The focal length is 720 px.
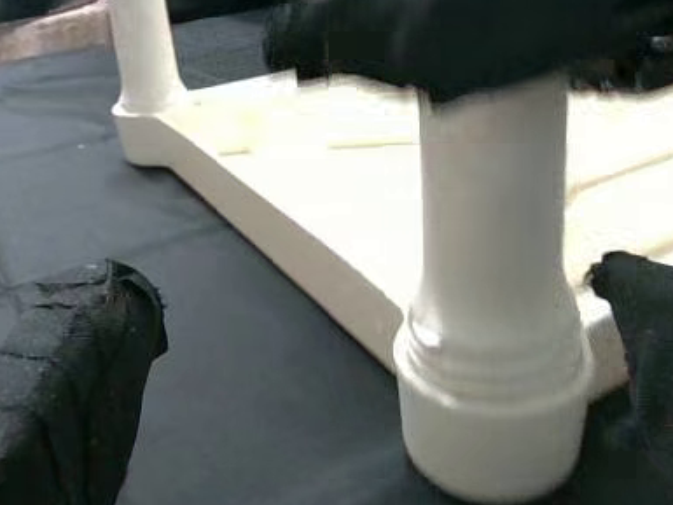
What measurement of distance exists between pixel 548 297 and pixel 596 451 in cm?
6.5

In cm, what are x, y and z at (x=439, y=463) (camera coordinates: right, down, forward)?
(3.0, 6.2, 20.8)

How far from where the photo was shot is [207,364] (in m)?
0.276

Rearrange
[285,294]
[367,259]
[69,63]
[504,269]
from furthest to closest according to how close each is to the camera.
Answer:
[69,63] > [285,294] > [367,259] > [504,269]

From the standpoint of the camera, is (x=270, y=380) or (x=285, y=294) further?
(x=285, y=294)

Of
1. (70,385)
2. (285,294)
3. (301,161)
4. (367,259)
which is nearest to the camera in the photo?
(70,385)

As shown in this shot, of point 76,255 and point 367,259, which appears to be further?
point 76,255

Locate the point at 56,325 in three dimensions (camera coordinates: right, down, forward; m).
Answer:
(-0.031, 0.008, 0.078)

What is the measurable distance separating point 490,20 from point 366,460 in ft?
0.488

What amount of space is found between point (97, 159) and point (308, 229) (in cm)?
25.2

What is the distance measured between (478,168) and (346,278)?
109 millimetres

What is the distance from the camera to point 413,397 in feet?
0.678

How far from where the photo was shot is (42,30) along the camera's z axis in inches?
43.60

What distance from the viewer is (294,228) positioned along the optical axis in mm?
302

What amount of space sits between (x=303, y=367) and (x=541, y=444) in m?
0.102

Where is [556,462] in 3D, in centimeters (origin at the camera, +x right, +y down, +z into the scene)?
(6.2, 6.0, 20.2)

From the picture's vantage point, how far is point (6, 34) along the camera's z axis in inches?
42.39

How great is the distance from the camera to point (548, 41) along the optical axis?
0.430 ft

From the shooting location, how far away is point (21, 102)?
621mm

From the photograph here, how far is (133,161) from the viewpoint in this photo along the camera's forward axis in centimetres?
46.2

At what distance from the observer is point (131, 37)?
42.0cm

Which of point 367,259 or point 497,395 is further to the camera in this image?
point 367,259
